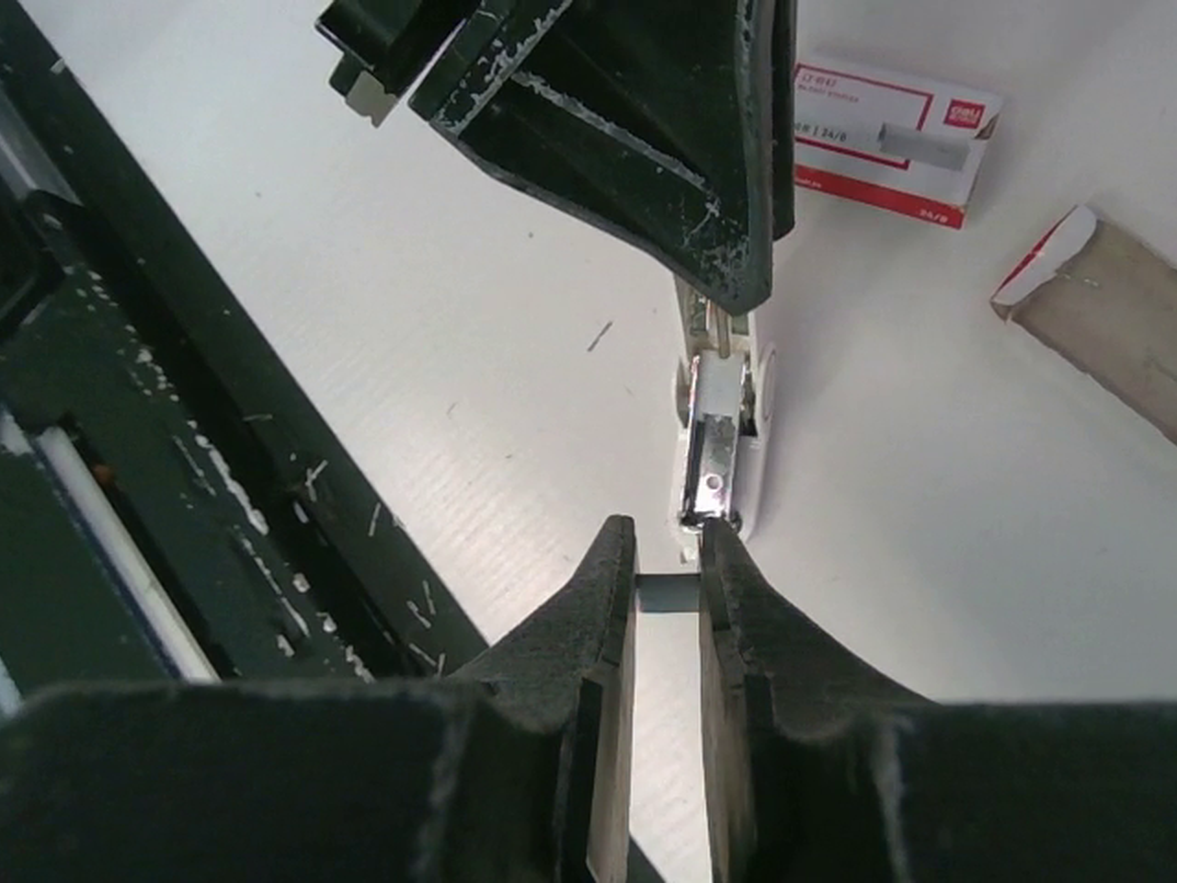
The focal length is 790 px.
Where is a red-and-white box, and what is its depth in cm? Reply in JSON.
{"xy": [892, 129], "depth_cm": 22.9}
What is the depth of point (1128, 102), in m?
0.232
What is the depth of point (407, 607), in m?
0.275
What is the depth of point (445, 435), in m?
0.272
